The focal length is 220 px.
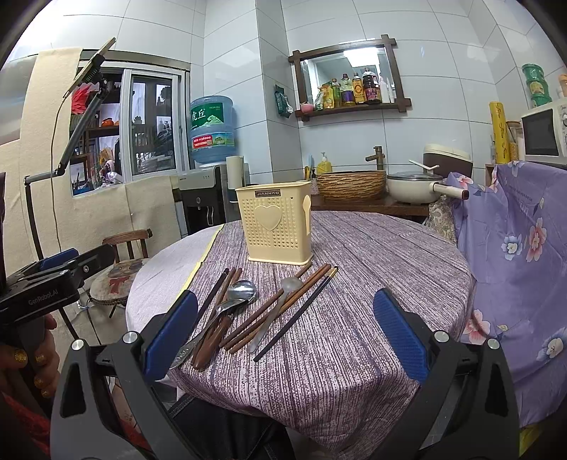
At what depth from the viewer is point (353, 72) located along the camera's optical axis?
1.112 metres

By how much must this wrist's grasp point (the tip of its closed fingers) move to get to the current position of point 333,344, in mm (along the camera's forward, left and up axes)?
(78, -53, -89)

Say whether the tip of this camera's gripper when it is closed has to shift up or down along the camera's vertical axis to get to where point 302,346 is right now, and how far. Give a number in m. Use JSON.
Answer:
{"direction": "down", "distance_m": 0.091}

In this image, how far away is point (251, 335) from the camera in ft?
0.762

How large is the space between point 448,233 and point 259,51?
137.7 centimetres

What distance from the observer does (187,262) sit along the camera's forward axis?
1.570ft

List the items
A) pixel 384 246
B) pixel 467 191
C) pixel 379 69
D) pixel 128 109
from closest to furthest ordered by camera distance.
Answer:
pixel 384 246, pixel 467 191, pixel 128 109, pixel 379 69

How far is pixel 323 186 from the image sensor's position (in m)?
1.068

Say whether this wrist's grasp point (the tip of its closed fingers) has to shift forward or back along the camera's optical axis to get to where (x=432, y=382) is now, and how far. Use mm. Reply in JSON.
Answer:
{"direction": "back", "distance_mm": 87}

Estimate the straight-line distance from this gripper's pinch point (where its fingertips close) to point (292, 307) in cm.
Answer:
17.3

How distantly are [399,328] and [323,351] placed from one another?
149mm

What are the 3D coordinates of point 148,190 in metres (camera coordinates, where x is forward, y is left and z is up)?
(1.003, 0.730, 0.206)

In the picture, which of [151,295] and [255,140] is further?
[255,140]

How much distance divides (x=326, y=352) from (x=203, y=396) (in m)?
0.149

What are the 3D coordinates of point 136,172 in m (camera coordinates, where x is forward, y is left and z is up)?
(0.976, 0.817, 0.313)

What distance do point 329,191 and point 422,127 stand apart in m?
0.761

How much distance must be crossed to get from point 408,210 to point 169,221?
1.227 meters

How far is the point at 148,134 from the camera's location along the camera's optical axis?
3.387 feet

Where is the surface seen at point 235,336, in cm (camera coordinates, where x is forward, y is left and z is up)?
(23.5, 5.9, -13.0)

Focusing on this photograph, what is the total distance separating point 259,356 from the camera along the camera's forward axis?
0.200 metres

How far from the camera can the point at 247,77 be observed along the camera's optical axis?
1.059 meters

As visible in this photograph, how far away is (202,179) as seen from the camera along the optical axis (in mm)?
1042

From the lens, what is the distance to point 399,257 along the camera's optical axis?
0.389 m

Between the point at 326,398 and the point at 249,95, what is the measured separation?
1344 millimetres

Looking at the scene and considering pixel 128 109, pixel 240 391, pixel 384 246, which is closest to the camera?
pixel 240 391

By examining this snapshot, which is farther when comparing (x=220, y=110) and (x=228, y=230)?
(x=220, y=110)
